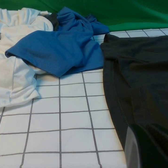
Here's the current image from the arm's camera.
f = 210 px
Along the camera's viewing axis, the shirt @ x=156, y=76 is 43 cm out.
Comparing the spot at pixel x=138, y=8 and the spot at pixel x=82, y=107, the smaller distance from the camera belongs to the spot at pixel x=82, y=107.
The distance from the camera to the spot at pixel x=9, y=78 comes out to 37 cm.
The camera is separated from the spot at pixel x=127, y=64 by 47 cm.
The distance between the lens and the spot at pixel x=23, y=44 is 43 cm.
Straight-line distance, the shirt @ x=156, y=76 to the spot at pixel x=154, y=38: 16 cm.
